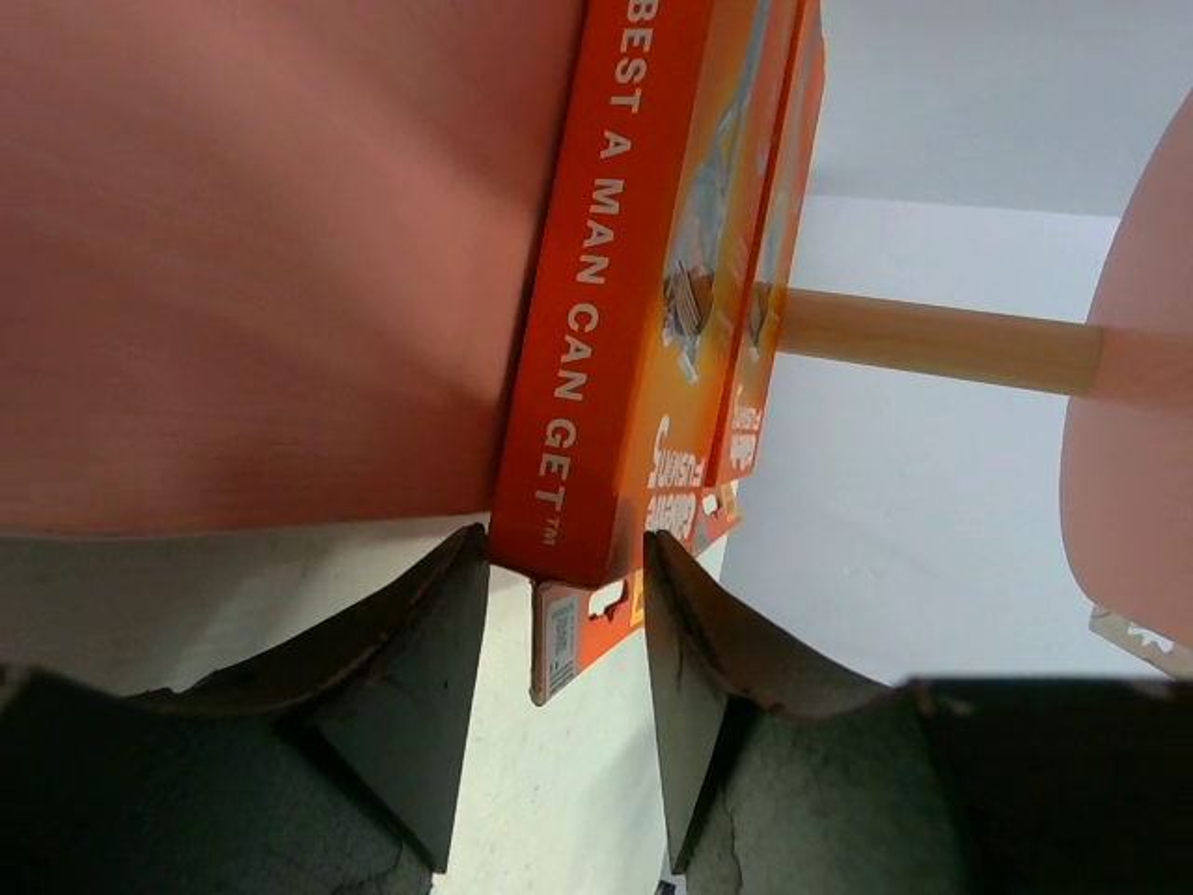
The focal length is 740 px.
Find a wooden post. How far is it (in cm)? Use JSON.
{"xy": [1020, 353], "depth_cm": 29.4}
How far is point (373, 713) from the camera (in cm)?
7.3
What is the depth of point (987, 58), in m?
0.451
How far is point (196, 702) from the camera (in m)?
0.065
